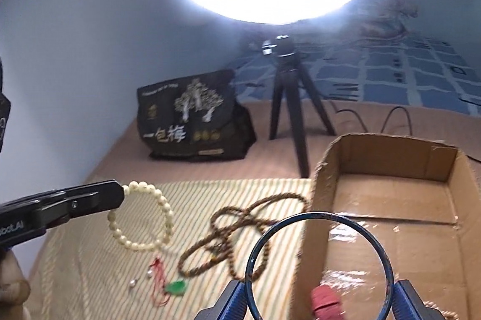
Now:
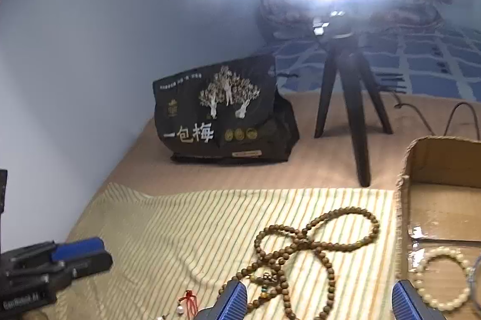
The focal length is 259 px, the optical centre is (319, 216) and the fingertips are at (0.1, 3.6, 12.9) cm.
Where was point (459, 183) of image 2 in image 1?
[384, 173]
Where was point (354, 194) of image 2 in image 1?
[293, 183]
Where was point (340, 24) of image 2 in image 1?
[284, 45]
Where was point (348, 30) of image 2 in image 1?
[290, 50]
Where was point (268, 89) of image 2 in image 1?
[229, 98]
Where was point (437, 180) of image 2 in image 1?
[363, 170]
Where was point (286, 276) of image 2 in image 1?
[232, 244]
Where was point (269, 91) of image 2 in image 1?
[230, 100]
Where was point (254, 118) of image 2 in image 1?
[217, 122]
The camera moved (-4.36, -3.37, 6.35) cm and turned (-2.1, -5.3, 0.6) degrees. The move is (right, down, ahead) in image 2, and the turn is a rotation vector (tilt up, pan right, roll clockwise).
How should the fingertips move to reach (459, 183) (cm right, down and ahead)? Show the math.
Match in image 1: (384, 173)
Lens distortion: too large to triangulate
Depth ≈ 26.6 cm
Right of the camera ≈ 16.1 cm
Down from the camera ≈ -3.8 cm
From the fingertips = (right, down, depth) − fingertips = (16.1, -3.8, 26.6) − (0.1, 3.6, 12.9) = (16.0, -7.4, 13.7) cm
Between the fingers? no
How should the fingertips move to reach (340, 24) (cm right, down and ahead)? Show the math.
Match in image 1: (284, 45)
Lens distortion: too large to triangulate
Depth ≈ 21.2 cm
Right of the camera ≈ 2.2 cm
Down from the camera ≈ -19.8 cm
From the fingertips = (right, down, depth) − fingertips = (2.2, -19.8, 21.2) − (0.1, 3.6, 12.9) = (2.1, -23.4, 8.3) cm
Between the fingers? no
